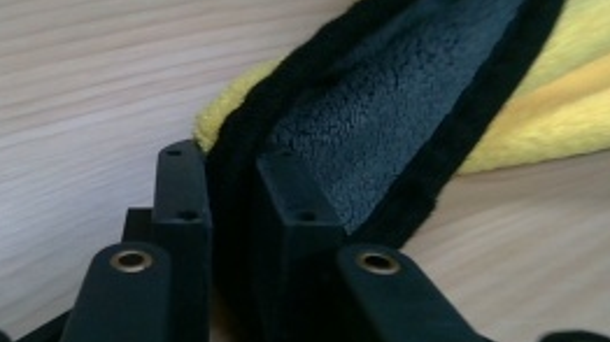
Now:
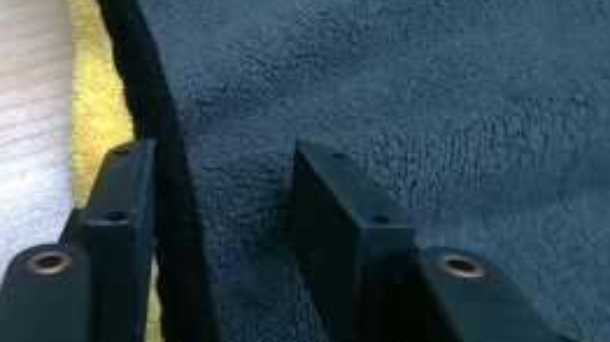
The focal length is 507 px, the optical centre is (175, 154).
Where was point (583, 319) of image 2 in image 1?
out of view
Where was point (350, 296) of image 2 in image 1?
on the gripper
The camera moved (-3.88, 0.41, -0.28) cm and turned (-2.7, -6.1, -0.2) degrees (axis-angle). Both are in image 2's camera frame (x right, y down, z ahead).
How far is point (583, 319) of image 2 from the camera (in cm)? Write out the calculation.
In image 1: out of view, so can't triangulate
Depth by eye ≈ 10.7 cm
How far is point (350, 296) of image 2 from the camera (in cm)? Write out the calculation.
In image 1: it moves with the camera, so can't triangulate
Depth by eye ≈ 7.3 cm
